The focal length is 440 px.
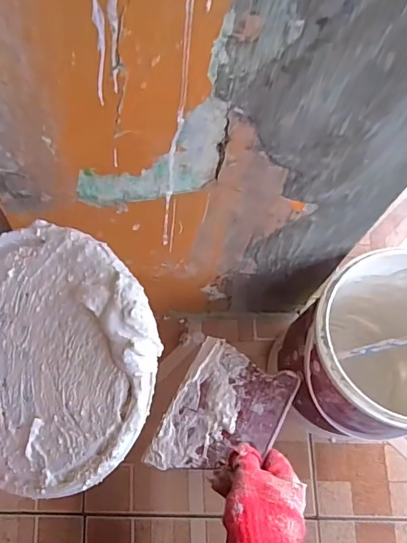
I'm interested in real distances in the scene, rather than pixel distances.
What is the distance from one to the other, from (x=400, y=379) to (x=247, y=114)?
1.541 feet

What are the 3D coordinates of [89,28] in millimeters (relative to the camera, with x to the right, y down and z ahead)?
(-63, -123, 256)

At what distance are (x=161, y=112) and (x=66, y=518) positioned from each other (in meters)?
0.485

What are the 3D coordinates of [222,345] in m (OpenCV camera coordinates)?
(0.020, 0.094, 0.544)

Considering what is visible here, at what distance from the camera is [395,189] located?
0.430 metres

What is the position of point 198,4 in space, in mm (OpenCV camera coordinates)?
(-7, -128, 256)

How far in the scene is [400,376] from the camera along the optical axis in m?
0.645

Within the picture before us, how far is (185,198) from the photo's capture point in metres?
0.403

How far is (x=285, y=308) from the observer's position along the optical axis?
2.191ft

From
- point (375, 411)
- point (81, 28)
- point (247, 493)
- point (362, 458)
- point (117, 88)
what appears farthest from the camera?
point (362, 458)

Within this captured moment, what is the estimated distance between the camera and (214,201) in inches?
16.19

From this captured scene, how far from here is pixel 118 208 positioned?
40.4cm

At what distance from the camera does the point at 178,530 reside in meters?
0.524

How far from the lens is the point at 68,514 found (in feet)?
1.673

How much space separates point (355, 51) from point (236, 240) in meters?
0.208

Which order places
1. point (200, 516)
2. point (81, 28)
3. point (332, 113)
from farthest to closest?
point (200, 516) > point (332, 113) > point (81, 28)

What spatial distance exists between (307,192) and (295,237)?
7.4 cm

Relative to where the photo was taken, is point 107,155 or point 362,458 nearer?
point 107,155

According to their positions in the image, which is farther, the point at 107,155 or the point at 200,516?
the point at 200,516

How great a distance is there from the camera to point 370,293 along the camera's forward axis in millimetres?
628

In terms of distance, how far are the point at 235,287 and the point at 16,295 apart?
1.115ft

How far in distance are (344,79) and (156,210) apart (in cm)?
17.0
